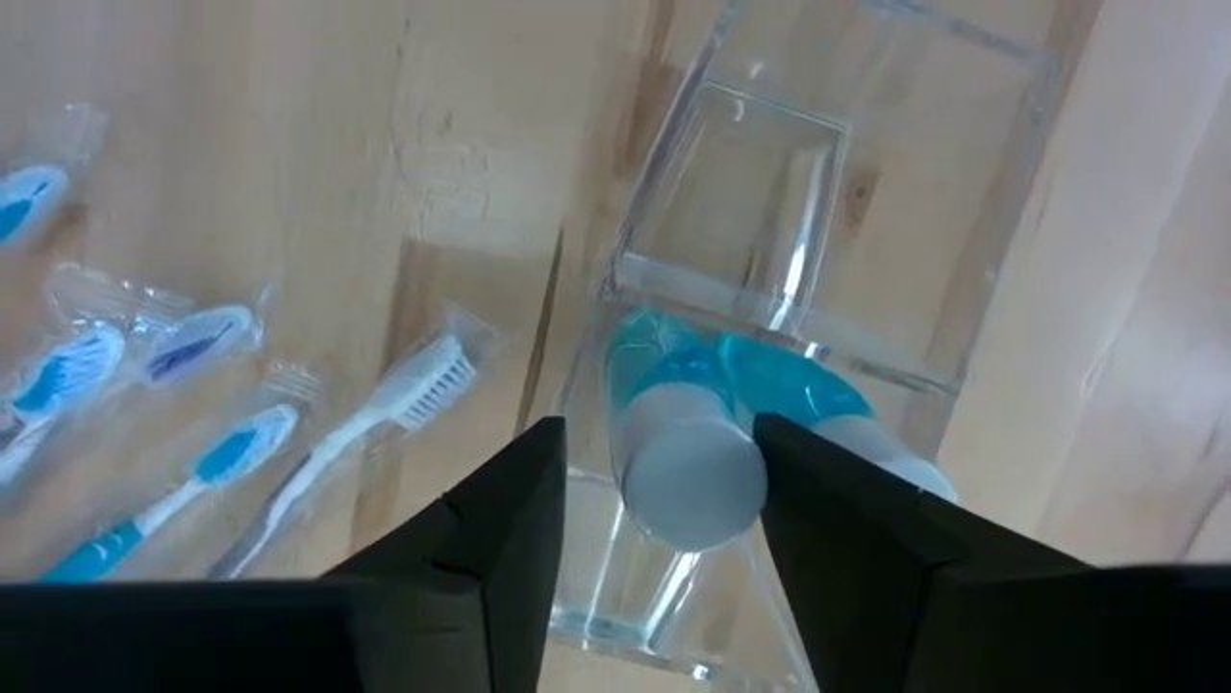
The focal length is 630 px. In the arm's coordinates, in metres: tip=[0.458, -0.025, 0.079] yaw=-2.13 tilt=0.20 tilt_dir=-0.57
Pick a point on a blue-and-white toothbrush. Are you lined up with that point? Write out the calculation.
Blue-and-white toothbrush: pixel (70, 374)
Where the gripper would land: (672, 446)
Error right in the picture ~ -0.153 m
Error up in the picture ~ 0.001 m
Picture right, in the arm's axes = (cos(yaw), sin(yaw)) = (cos(-2.13), sin(-2.13)) = (-0.531, -0.848)
Picture up, in the arm's axes = (-sin(yaw), cos(yaw)) = (0.848, -0.531)
Move = error right * picture right + error up * picture up = -0.153 * (-0.531, -0.848) + 0.001 * (0.848, -0.531) = (0.082, 0.129) m
Target = tip + move = (0.458, -0.025) + (0.082, 0.129) = (0.540, 0.104) m
Length of the move = sqrt(0.082**2 + 0.129**2) = 0.153 m
Lined up (within 0.02 m)? 0.153 >= 0.02, so no
